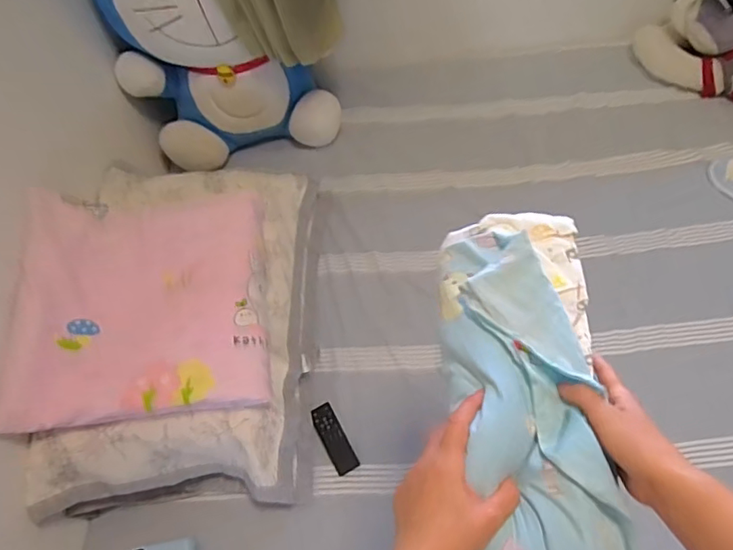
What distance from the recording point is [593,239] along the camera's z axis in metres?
1.111

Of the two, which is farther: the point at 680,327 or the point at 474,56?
the point at 474,56

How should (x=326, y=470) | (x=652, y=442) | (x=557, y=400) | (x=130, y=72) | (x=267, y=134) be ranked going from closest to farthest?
(x=652, y=442) < (x=557, y=400) < (x=326, y=470) < (x=130, y=72) < (x=267, y=134)

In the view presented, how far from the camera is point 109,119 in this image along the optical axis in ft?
3.904

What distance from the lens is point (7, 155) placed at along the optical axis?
96.4 centimetres

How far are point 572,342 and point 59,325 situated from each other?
2.563 feet

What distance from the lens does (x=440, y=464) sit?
0.383 meters

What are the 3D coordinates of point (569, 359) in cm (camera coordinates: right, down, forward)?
(17.2, 7.2, 42.8)

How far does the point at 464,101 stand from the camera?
54.41 inches

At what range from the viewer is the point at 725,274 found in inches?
38.40

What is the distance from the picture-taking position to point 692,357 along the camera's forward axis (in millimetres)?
925

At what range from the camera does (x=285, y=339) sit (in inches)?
39.07

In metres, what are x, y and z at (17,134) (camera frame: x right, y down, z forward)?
(-0.540, -0.215, 0.992)

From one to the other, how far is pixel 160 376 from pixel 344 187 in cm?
63.9

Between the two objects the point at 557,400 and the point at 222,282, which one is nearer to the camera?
the point at 557,400

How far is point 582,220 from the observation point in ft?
3.928

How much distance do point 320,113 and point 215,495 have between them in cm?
85.9

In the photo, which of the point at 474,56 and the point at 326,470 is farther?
the point at 474,56

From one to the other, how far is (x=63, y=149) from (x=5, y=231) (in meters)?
0.213

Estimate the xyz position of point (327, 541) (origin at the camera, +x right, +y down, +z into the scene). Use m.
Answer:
(-0.065, 0.476, 0.945)

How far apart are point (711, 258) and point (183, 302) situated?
987 millimetres

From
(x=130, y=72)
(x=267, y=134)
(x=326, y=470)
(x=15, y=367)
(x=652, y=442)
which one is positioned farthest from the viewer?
(x=267, y=134)

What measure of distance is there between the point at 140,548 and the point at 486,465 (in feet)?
2.420
